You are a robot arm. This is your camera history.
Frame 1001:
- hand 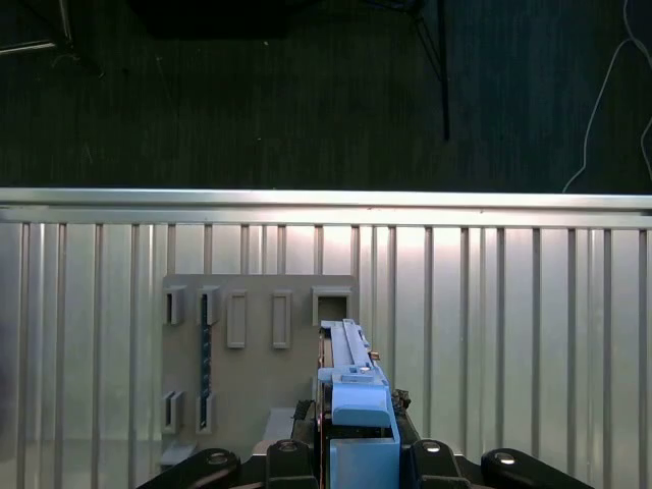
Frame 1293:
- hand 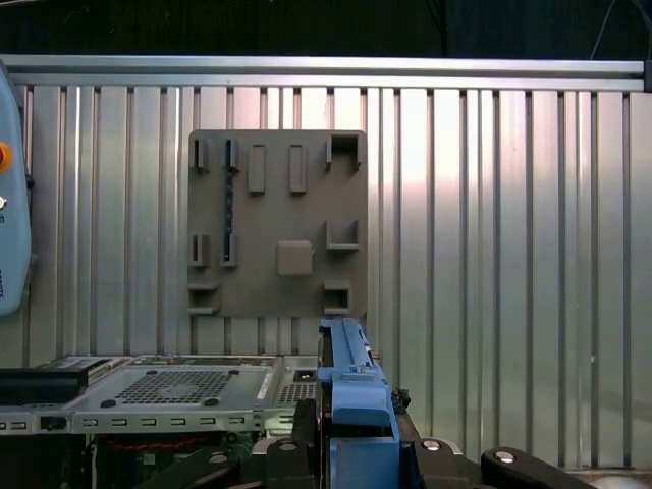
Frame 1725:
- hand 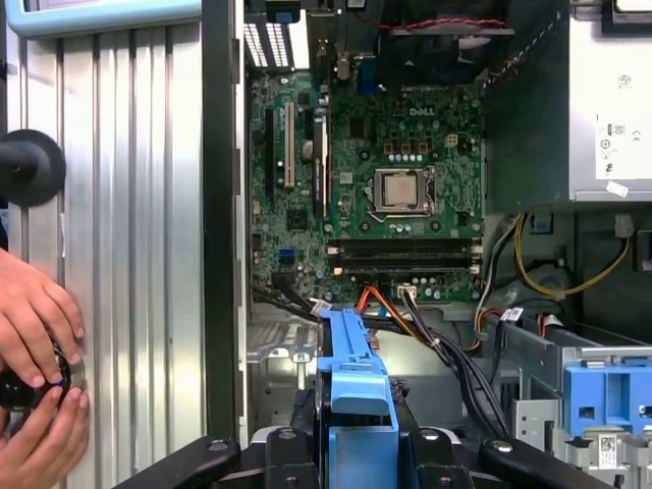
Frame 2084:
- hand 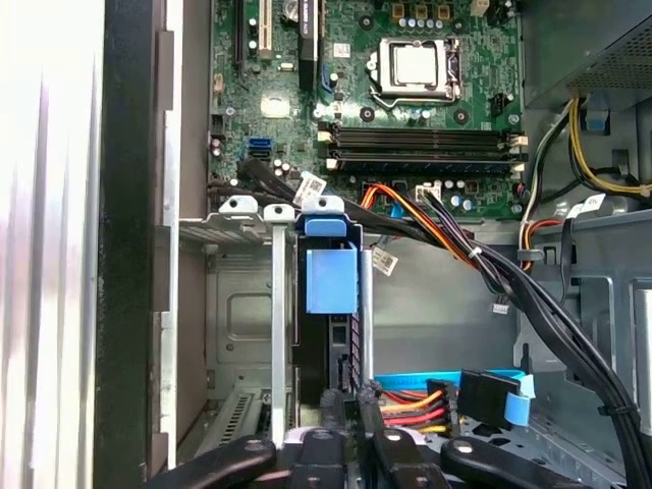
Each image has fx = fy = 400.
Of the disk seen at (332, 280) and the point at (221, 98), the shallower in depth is the disk seen at (332, 280).
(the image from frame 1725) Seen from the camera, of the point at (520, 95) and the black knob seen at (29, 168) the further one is the black knob seen at (29, 168).
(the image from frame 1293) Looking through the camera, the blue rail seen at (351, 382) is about 13.0 centimetres away.
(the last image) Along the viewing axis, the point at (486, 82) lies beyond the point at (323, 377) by 15.4 centimetres.
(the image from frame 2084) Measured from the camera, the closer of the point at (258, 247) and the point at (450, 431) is the point at (450, 431).
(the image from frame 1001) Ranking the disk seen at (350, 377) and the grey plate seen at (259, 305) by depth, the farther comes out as the grey plate.
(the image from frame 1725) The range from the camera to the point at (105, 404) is 44.4 centimetres.
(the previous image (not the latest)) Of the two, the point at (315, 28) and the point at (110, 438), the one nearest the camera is the point at (315, 28).
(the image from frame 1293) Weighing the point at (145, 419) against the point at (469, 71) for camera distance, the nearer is the point at (145, 419).
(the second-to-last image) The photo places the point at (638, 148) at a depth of 28.5 centimetres.
